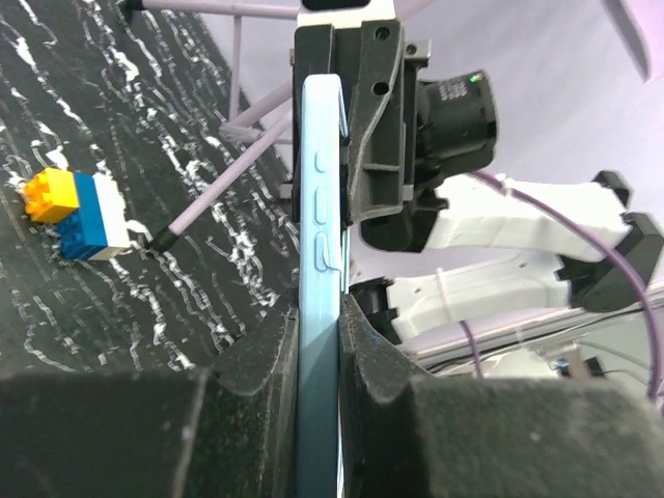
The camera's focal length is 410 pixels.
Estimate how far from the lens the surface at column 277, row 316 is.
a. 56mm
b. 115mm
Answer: b.
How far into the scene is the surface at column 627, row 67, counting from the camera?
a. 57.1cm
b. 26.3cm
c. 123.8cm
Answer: a.
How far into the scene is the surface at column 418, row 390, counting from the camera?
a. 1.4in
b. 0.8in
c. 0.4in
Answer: a.
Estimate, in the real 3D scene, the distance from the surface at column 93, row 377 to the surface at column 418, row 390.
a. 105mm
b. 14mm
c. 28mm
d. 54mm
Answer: c.
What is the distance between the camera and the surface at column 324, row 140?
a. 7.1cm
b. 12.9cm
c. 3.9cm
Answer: b.
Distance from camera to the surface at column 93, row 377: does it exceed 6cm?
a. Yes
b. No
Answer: b.
